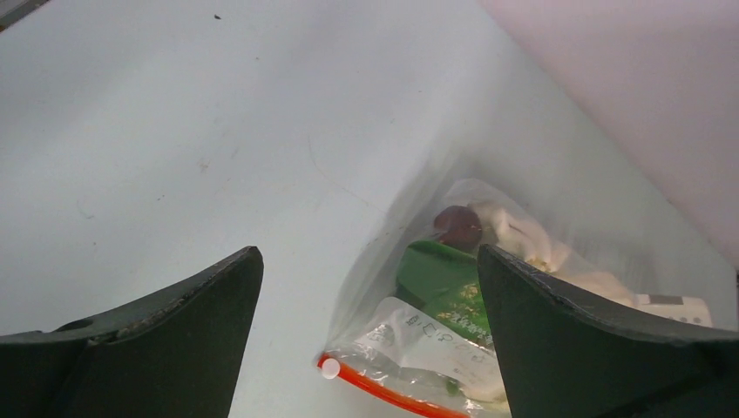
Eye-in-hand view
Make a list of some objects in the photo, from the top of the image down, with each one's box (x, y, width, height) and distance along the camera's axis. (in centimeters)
1. dark red round object: [434, 206, 49, 46], 38.0 cm
2. green plastic object: [396, 240, 96, 104], 34.5 cm

